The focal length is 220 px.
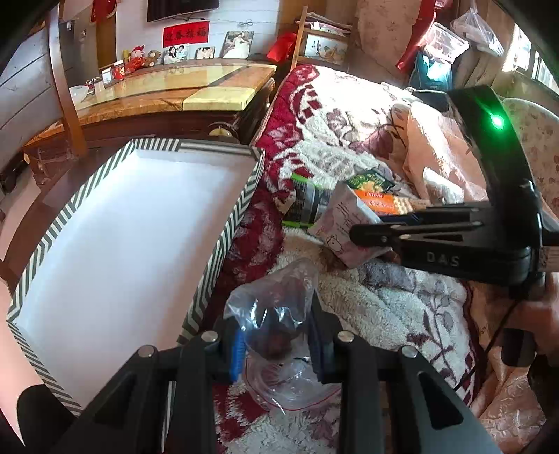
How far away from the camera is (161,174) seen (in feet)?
0.84

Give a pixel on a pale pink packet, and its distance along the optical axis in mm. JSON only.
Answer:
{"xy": [340, 223], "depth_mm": 190}

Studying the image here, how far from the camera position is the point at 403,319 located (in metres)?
0.19

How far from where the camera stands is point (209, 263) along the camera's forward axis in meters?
0.15

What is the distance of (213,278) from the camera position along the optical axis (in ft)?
0.53

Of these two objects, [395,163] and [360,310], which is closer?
[360,310]

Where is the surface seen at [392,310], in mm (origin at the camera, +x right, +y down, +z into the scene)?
(121, 73, 193)

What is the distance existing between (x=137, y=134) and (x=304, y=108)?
52.2 cm

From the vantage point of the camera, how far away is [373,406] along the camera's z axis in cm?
4.0

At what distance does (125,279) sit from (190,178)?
0.15 metres

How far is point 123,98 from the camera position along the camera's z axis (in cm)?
49.0

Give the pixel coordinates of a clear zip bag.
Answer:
[275, 314]

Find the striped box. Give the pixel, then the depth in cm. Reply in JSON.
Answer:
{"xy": [223, 244], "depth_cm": 17.3}

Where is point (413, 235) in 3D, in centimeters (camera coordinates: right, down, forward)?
(8.6, -0.3, 11.5)

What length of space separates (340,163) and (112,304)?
37.4 cm

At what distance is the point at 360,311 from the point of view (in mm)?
186

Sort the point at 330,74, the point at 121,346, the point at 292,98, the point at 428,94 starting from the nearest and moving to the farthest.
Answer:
the point at 121,346 → the point at 292,98 → the point at 330,74 → the point at 428,94

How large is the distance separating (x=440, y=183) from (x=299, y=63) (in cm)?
132.1

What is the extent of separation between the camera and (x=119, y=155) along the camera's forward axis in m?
0.24

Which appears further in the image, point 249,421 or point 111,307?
point 111,307

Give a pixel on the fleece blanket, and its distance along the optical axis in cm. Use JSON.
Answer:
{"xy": [349, 115], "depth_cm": 40.6}
